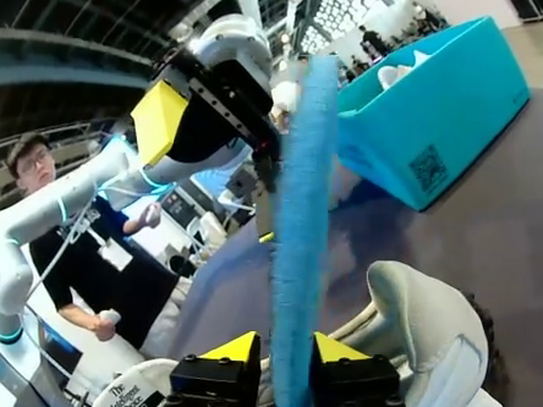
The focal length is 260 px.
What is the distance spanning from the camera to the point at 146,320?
2.634 feet

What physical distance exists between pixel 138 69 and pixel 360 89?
678.3 centimetres

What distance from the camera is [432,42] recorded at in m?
0.343

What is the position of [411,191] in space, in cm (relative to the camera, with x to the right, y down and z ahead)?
(16.0, -1.8, 26.6)

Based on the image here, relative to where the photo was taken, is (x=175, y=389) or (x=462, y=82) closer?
(x=175, y=389)

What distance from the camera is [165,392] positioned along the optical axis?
107 millimetres

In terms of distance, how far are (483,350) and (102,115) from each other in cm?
729.3

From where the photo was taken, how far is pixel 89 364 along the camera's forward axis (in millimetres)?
1732

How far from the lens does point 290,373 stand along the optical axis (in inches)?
2.86

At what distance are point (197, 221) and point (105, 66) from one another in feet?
14.268

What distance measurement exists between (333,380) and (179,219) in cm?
468.9

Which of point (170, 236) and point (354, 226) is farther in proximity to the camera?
point (170, 236)

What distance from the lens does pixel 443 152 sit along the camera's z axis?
24.7 centimetres

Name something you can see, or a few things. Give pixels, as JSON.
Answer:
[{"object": "insole", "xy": [300, 183]}]

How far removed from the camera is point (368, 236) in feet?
1.058

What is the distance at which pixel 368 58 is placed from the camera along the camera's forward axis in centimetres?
579.3

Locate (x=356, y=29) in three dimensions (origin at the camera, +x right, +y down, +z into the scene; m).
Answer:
(2.198, -4.902, 5.665)

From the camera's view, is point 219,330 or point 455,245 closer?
point 455,245
